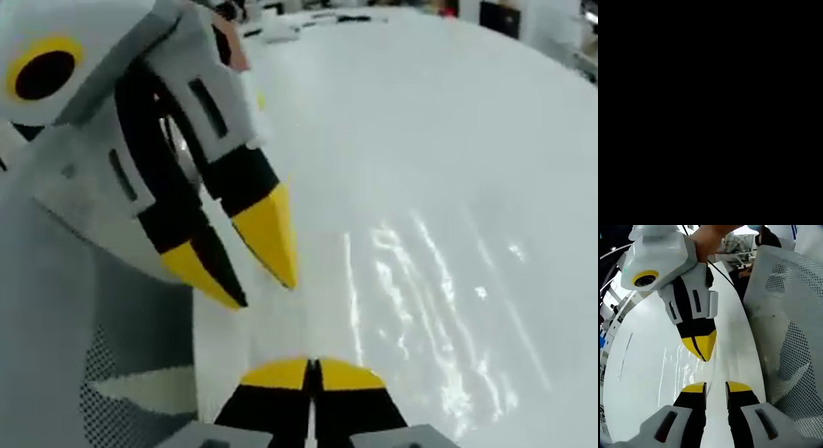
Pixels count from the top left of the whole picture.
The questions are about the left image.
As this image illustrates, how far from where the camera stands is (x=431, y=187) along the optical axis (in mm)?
236

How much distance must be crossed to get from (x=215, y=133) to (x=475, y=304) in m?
0.191

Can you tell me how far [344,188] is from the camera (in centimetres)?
25.1

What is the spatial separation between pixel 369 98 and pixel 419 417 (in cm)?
38.0

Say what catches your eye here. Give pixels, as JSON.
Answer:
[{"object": "crinkled clear plastic bag", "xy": [441, 294]}]

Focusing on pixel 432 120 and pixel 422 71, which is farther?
pixel 422 71

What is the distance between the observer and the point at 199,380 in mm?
157

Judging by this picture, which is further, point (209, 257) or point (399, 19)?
point (399, 19)

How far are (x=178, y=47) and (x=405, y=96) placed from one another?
36.1 cm

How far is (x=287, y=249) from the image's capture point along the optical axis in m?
0.124

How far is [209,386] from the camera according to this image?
154 millimetres

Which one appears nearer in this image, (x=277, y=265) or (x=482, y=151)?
(x=277, y=265)

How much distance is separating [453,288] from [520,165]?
0.629 feet

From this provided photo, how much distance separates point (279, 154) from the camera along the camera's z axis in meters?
0.300

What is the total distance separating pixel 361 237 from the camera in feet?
0.702

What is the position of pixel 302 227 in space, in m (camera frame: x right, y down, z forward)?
(0.003, 0.003, 0.229)

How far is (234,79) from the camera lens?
95 millimetres

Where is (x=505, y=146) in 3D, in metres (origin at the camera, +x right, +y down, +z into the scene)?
(0.250, -0.095, 0.262)
